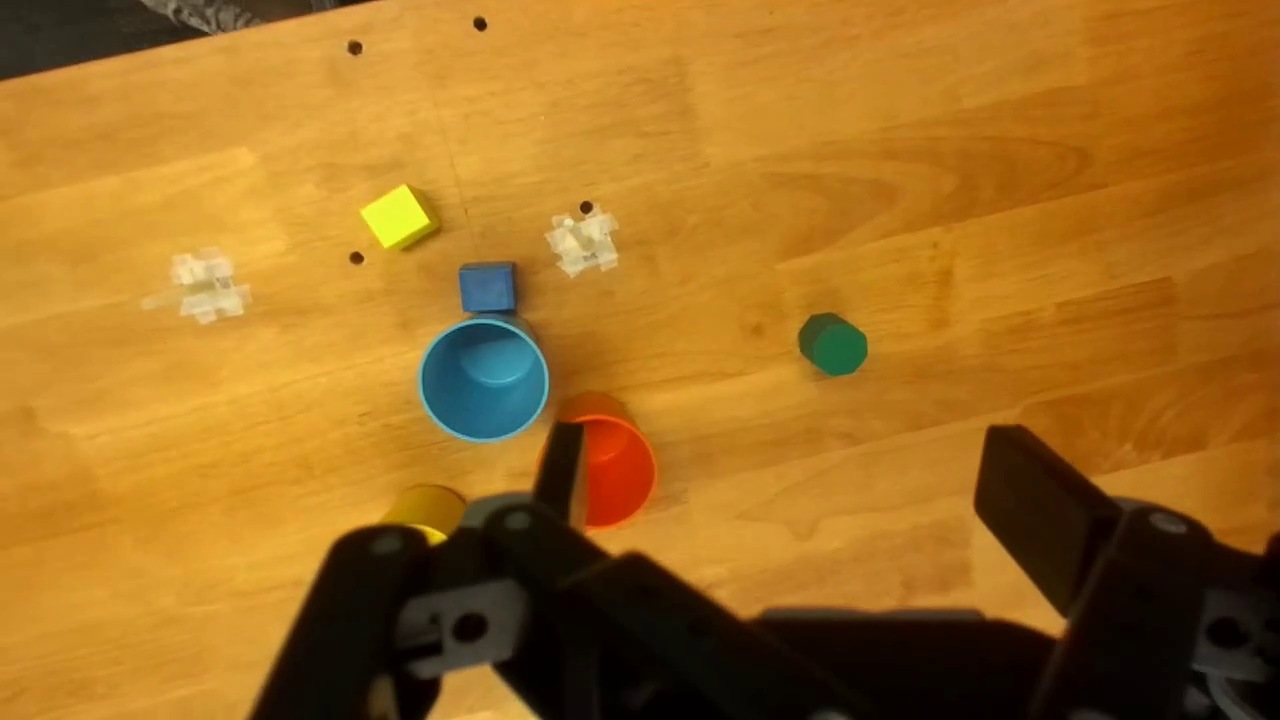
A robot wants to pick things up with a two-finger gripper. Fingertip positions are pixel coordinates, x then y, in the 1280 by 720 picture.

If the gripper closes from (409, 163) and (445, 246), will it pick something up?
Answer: Yes

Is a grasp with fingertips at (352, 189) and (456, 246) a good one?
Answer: Yes

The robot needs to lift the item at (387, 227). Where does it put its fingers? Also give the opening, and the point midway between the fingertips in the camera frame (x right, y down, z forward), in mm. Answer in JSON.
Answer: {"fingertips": [[370, 240], [441, 194]], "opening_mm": 57, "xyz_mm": [-158, -97, 488]}

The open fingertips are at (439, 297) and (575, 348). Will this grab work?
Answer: No

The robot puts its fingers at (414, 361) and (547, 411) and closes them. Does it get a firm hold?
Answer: Yes

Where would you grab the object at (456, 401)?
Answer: [[422, 341], [554, 395]]

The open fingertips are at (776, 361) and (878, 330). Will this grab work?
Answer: Yes

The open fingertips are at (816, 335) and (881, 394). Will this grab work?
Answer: No

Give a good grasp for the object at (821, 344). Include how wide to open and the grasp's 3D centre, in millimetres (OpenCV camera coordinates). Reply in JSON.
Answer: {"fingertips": [[802, 372], [850, 307]], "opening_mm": 58, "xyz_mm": [133, -17, 532]}

